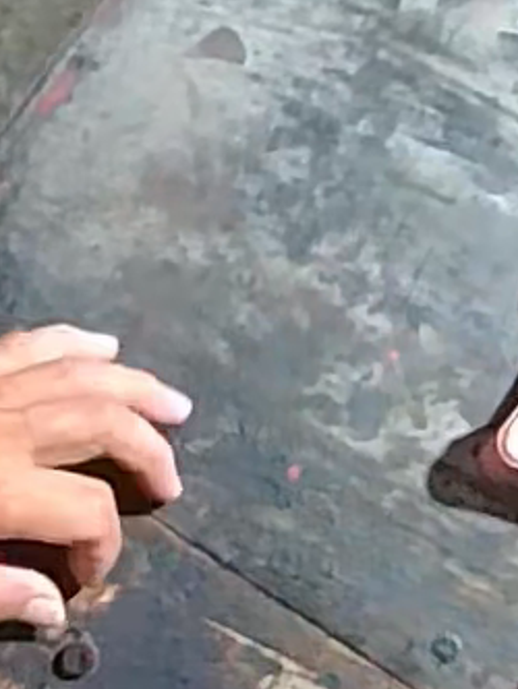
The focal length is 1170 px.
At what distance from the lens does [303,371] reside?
46.1 cm

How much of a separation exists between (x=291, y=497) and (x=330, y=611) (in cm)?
4.6

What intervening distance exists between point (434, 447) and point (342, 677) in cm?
9.4

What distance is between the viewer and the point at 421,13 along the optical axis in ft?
1.649

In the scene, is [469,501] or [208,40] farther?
[208,40]

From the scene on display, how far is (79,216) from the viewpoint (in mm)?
477

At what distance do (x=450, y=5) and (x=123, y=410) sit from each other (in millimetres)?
229

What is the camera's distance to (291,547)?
442 mm

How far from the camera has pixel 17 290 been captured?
1.540 feet

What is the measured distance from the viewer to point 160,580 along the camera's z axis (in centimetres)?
44.0

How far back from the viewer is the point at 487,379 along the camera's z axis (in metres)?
0.458

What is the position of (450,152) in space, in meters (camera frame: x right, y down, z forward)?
(0.080, -0.080, 0.485)

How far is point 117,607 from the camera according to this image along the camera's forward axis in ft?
1.436

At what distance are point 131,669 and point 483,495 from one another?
0.148 metres

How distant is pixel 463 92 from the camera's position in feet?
1.620

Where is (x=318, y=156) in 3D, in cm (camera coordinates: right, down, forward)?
(2.5, -7.7, 48.5)

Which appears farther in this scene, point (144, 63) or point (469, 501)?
point (144, 63)

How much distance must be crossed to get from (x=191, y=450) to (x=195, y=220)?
0.094 metres

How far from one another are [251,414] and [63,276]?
0.094 meters

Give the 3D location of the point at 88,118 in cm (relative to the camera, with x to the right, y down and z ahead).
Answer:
(-7.0, -9.2, 48.9)
